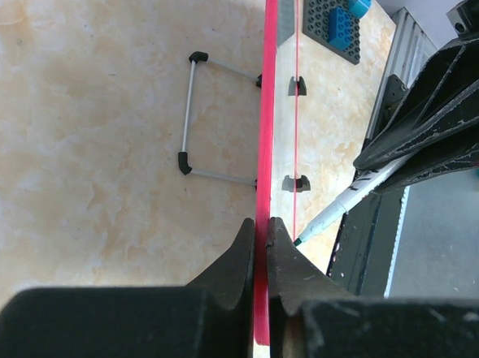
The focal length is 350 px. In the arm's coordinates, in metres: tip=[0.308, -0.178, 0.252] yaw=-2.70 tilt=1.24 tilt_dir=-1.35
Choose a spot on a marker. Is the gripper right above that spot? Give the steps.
Marker: at (373, 177)
Where the gripper would land: (131, 261)
Offset right in the picture ≈ 0.064 m
Offset up in the picture ≈ 0.032 m
Picture right, in the arm's axes = (cos(yaw), sin(yaw)) = (cos(-2.70), sin(-2.70)) = (-0.904, -0.427)
Picture up, in the arm's axes = (-sin(yaw), cos(yaw)) = (0.427, -0.904)
Move = offset right × picture right + offset up × picture up = 0.064 × (-0.904, -0.427) + 0.032 × (0.427, -0.904) = (-0.044, -0.056) m
Target = tip + move = (0.308, -0.178) + (-0.044, -0.056) = (0.264, -0.234) m
Length of the move = √((-0.044)² + (-0.056)²) = 0.071 m
Lined up (within 0.02 m)? 0.071 ≥ 0.02, so no
